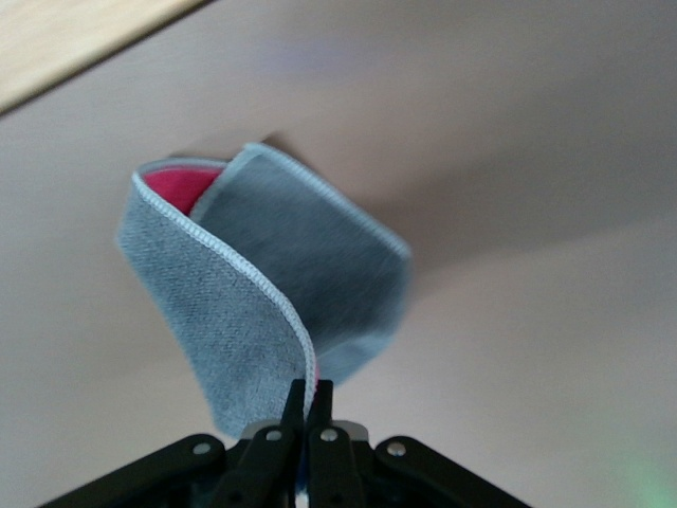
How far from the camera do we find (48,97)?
0.18 metres

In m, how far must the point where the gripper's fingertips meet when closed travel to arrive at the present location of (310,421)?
0.04

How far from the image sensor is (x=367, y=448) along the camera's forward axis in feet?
0.39

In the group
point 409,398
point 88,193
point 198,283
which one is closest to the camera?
point 198,283

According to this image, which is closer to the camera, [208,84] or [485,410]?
[208,84]

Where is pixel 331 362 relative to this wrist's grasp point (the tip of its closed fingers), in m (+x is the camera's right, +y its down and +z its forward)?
(0.006, -0.003, 0.056)

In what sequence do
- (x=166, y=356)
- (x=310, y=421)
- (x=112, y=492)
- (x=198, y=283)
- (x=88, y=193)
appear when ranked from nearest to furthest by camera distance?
1. (x=112, y=492)
2. (x=310, y=421)
3. (x=198, y=283)
4. (x=88, y=193)
5. (x=166, y=356)

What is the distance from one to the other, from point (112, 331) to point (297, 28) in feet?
0.70

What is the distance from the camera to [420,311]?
0.26m

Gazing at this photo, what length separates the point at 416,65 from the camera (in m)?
0.18

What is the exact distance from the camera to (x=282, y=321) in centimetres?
14.9

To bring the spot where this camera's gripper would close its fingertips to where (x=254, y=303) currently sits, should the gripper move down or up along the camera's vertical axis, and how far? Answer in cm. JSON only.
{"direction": "up", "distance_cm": 4.2}

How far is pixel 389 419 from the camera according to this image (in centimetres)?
31.1

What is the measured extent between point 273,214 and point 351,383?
0.494 ft

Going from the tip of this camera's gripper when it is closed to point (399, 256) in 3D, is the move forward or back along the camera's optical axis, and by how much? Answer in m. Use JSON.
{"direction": "forward", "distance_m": 0.051}

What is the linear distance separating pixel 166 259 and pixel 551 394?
281mm

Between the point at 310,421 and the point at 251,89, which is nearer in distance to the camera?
the point at 310,421

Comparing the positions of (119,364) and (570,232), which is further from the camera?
(119,364)

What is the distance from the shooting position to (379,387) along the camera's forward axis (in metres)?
0.29

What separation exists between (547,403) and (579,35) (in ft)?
0.82

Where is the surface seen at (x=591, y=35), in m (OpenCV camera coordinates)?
(0.109, -0.096, 0.176)

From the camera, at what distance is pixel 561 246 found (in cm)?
23.2

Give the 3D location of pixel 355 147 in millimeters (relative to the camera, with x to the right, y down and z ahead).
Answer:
(7, -53, 200)

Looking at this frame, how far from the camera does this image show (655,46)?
179 mm

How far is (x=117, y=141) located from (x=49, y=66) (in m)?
0.04

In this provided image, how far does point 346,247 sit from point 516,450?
0.836ft

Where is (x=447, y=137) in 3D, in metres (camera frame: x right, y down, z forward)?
(0.052, -0.058, 0.198)
